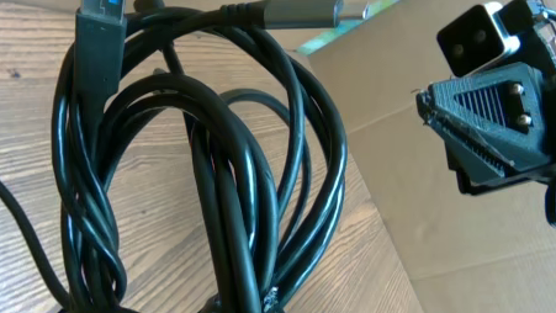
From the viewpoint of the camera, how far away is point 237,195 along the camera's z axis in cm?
9.8

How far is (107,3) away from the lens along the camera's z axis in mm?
112

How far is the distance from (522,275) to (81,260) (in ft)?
3.117

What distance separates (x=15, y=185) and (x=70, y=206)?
20.0 cm

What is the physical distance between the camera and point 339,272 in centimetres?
66.9

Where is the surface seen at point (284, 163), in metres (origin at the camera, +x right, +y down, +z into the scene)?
(0.009, 0.012, 0.661)

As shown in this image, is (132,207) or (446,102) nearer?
(446,102)

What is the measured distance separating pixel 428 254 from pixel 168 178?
28.24 inches

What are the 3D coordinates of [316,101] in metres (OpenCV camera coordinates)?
(0.012, -0.018, 0.134)

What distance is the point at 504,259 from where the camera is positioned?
2.847ft

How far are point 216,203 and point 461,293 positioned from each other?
0.972 metres

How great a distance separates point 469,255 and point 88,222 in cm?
92.5

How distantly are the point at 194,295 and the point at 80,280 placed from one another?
27.2 centimetres

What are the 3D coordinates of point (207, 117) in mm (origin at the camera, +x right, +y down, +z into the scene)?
(-19, -10, 109)

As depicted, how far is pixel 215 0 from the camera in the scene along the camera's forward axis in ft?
1.746

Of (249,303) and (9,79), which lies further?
(9,79)

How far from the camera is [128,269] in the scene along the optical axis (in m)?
0.339

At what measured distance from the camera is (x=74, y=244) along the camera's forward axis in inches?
5.36

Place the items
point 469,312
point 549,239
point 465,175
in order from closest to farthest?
1. point 465,175
2. point 549,239
3. point 469,312

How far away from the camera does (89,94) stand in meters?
0.123

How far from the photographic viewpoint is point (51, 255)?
11.29 inches

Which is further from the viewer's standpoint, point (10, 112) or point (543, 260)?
point (543, 260)

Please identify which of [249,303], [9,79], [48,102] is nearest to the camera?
[249,303]
